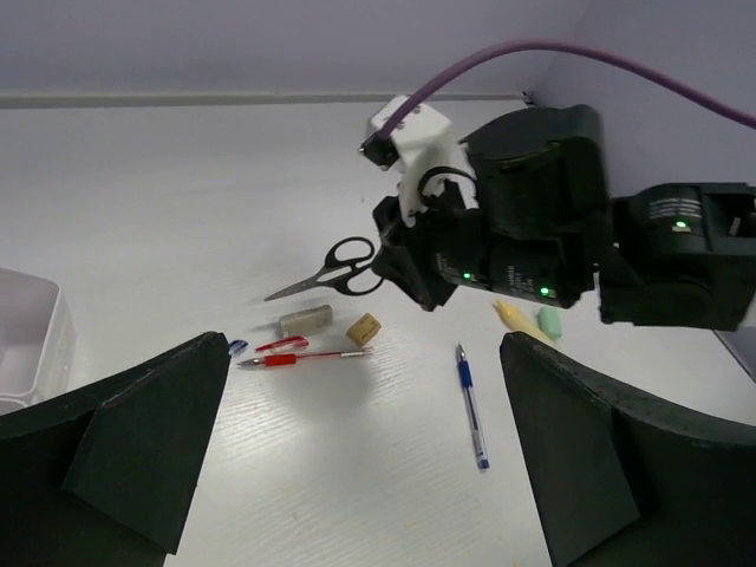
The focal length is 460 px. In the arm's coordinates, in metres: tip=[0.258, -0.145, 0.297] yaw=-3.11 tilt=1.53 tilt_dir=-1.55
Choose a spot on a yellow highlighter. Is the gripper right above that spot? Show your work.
Yellow highlighter: at (515, 319)
Where the gripper would land: (260, 514)
Offset right in the picture ≈ 0.271 m
Offset up in the picture ≈ 0.232 m
Picture right, in the arm's axes = (cos(yaw), sin(yaw)) = (cos(-3.11), sin(-3.11)) = (-1.000, -0.032)
Picture up, in the arm's axes = (-sin(yaw), cos(yaw)) = (0.032, -1.000)
Move = offset right · picture right + offset up · picture up = 0.271 · (-1.000, -0.032) + 0.232 · (0.032, -1.000) = (-0.264, -0.241) m
Goal = tip + move = (0.258, -0.145) + (-0.264, -0.241) = (-0.006, -0.386) m
Length of the move = √((-0.264)² + (-0.241)²) = 0.357 m
Lined up (within 0.02 m)? 0.357 ≥ 0.02, so no
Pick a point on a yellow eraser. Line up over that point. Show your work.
Yellow eraser: at (366, 327)
Where the gripper would land: (260, 514)
Offset right in the picture ≈ 0.081 m
Offset up in the picture ≈ 0.182 m
Picture right, in the arm's axes = (cos(yaw), sin(yaw)) = (cos(-3.11), sin(-3.11)) = (-1.000, -0.032)
Picture up, in the arm's axes = (-sin(yaw), cos(yaw)) = (0.032, -1.000)
Move = offset right · picture right + offset up · picture up = 0.081 · (-1.000, -0.032) + 0.182 · (0.032, -1.000) = (-0.075, -0.185) m
Goal = tip + move = (0.258, -0.145) + (-0.075, -0.185) = (0.183, -0.330) m
Length of the move = √((-0.075)² + (-0.185)²) = 0.200 m
Lined up already (within 0.02 m)? 0.200 ≥ 0.02, so no
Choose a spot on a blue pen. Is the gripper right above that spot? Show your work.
Blue pen: at (463, 366)
Where the gripper would land: (260, 514)
Offset right in the picture ≈ 0.194 m
Offset up in the picture ≈ 0.157 m
Picture right, in the arm's axes = (cos(yaw), sin(yaw)) = (cos(-3.11), sin(-3.11)) = (-1.000, -0.032)
Picture up, in the arm's axes = (-sin(yaw), cos(yaw)) = (0.032, -1.000)
Move = offset right · picture right + offset up · picture up = 0.194 · (-1.000, -0.032) + 0.157 · (0.032, -1.000) = (-0.189, -0.163) m
Goal = tip + move = (0.258, -0.145) + (-0.189, -0.163) = (0.069, -0.308) m
Length of the move = √((-0.189)² + (-0.163)²) = 0.250 m
Lined up (within 0.02 m)? 0.250 ≥ 0.02, so no
